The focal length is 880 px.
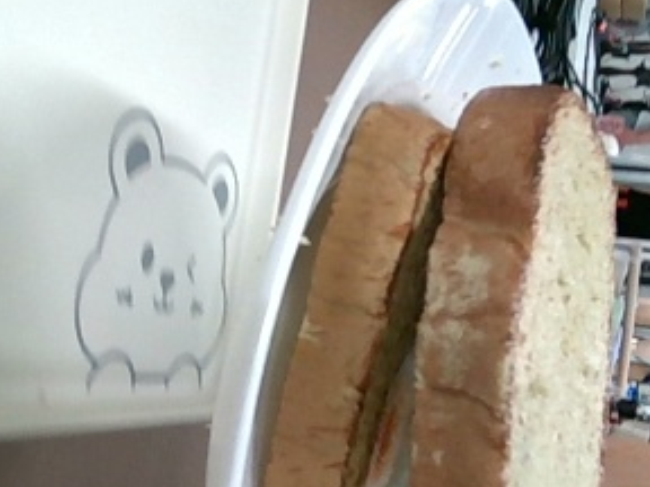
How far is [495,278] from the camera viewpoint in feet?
0.49

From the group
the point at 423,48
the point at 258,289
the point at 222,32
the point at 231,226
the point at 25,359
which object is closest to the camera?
the point at 258,289

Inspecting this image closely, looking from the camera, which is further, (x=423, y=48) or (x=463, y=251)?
(x=423, y=48)

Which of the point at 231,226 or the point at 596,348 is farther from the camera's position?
the point at 231,226

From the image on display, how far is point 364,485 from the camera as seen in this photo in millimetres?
159

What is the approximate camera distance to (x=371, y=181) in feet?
0.53

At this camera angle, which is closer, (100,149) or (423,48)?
(423,48)

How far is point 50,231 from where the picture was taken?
0.891 ft

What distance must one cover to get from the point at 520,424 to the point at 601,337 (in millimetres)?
64

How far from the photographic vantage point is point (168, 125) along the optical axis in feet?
1.10

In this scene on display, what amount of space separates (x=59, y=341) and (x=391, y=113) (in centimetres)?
16.2

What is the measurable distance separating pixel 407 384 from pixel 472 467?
0.02 meters

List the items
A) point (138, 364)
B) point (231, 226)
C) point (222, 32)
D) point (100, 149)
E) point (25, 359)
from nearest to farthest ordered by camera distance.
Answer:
1. point (25, 359)
2. point (100, 149)
3. point (138, 364)
4. point (222, 32)
5. point (231, 226)

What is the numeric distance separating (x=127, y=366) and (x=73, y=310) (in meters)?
0.04

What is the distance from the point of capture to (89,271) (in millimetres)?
293

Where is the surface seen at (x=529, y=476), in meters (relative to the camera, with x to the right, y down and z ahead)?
(0.036, 0.042, 0.157)

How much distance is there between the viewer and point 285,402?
16.1 centimetres

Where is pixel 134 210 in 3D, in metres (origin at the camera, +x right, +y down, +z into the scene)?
(-0.070, -0.012, 0.316)

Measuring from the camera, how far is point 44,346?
0.896 ft

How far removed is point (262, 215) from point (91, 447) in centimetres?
15.7

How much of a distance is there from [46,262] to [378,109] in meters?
0.15

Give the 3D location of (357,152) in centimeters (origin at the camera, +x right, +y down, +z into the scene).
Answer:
(0.6, -1.7, 16.4)

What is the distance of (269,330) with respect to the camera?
14.2 cm
